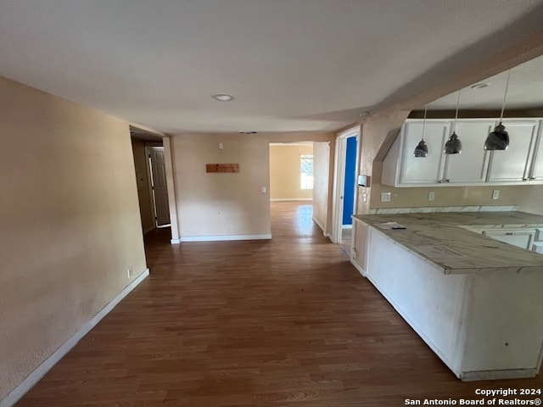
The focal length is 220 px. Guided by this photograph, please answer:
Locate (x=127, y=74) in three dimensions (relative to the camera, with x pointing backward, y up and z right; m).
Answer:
(-1.45, 0.86, -0.96)

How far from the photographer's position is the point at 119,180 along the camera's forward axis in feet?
8.77

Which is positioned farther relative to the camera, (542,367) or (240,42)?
(542,367)

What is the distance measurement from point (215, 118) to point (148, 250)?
3.00 meters

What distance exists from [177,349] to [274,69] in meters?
2.38

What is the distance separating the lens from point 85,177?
214 cm

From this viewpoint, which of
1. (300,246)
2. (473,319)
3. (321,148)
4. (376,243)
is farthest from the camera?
(321,148)

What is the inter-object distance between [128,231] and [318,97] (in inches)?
110

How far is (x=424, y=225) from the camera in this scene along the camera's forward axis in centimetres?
247

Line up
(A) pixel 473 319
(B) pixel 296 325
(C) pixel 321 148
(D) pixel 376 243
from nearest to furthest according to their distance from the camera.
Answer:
(A) pixel 473 319
(B) pixel 296 325
(D) pixel 376 243
(C) pixel 321 148

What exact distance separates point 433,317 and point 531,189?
8.70 feet

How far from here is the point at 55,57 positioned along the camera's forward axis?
122 cm

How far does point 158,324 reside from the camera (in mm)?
2254

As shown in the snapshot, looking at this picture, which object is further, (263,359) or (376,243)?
(376,243)

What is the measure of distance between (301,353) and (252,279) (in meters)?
1.35

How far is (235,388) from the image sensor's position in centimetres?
159

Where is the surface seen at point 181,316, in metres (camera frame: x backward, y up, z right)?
(-2.36, -1.22, -0.97)

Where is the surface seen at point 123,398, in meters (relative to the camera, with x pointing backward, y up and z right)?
(-1.53, -1.36, -1.04)

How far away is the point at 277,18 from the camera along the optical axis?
36.8 inches

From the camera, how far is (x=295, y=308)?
248 cm

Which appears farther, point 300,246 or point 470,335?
point 300,246

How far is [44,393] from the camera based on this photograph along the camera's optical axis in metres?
1.57

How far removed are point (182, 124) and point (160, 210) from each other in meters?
3.39
